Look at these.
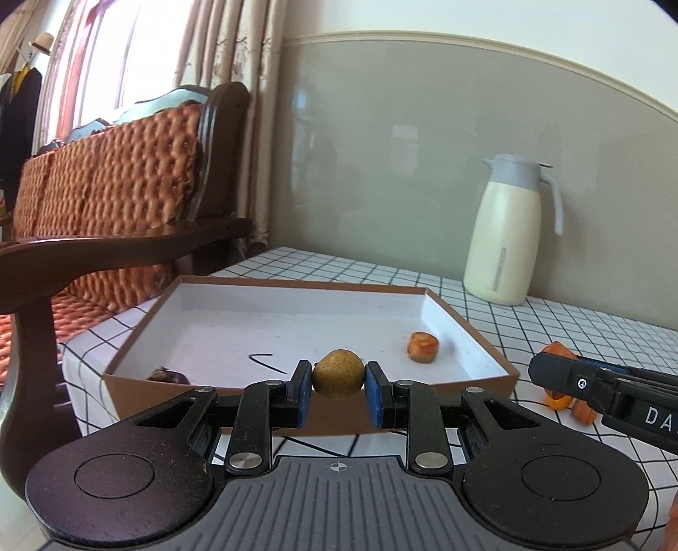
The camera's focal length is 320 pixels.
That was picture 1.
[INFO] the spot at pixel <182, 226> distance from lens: 54.2cm
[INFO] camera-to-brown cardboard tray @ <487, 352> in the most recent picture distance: 28.1cm
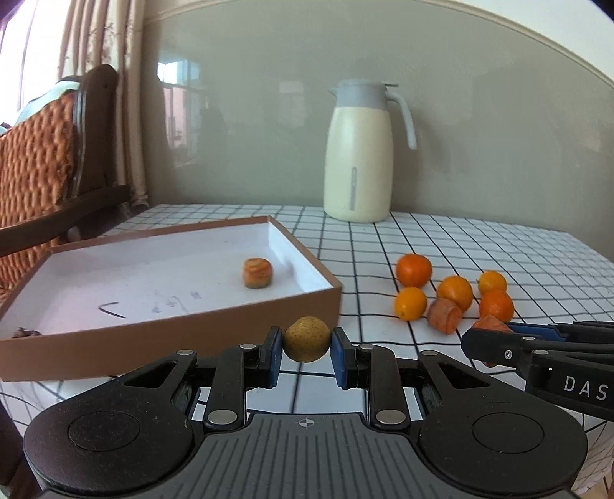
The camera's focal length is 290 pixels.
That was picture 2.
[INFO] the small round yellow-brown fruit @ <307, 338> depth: 13.6cm
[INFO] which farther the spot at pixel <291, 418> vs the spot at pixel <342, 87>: The spot at pixel <342, 87>
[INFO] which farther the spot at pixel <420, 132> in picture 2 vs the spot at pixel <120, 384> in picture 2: The spot at pixel <420, 132> in picture 2
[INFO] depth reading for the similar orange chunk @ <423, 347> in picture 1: 31.8cm
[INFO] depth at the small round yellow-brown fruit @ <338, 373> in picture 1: 13.6cm
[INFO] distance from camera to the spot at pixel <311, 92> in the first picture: 64.9cm
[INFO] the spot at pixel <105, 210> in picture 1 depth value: 66.3cm
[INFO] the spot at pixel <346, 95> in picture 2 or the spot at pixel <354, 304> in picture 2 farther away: The spot at pixel <346, 95> in picture 2
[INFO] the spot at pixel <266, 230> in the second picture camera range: 39.1cm
